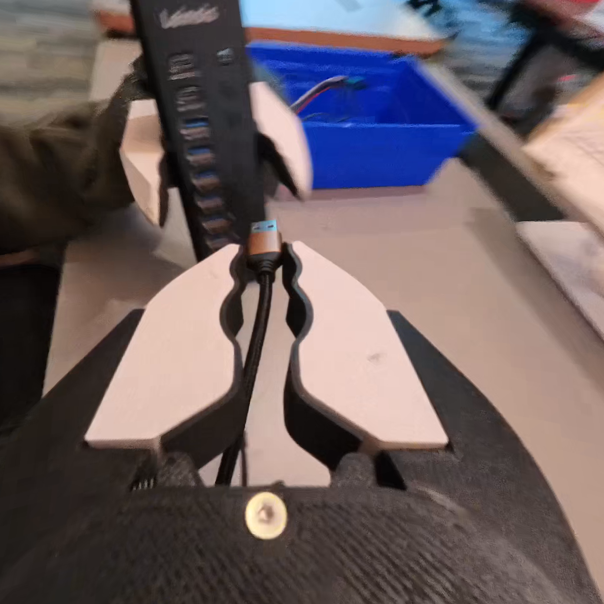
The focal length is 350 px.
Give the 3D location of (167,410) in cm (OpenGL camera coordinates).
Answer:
(-2.7, -2.1, -6.8)

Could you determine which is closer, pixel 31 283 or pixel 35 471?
pixel 35 471

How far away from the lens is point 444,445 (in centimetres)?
6.9

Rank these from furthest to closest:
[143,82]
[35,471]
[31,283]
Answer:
[31,283] → [143,82] → [35,471]

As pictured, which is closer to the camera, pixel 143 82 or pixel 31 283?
pixel 143 82

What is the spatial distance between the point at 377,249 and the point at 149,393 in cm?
39.6

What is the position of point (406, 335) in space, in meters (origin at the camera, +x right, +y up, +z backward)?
(0.025, -0.008, -0.091)

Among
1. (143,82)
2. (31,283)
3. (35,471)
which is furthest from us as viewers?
(31,283)

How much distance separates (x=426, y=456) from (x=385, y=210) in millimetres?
453

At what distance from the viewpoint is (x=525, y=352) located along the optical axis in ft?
1.31

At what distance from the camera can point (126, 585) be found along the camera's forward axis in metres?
0.04

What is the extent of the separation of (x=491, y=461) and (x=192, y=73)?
0.18 meters

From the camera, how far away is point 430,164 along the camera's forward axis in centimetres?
49.3

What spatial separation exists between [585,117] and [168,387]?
1.714ft

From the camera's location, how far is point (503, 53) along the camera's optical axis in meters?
3.33

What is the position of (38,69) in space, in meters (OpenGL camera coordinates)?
(-1.469, 1.295, -1.699)

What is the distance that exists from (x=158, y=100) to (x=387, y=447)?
0.17 meters

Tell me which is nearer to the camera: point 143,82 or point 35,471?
point 35,471

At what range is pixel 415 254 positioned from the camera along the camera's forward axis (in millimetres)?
448

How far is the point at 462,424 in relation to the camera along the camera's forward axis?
0.238 feet

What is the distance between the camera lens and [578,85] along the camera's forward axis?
3006mm

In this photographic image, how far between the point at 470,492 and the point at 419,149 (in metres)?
0.47

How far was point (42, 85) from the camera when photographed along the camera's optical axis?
1629 millimetres
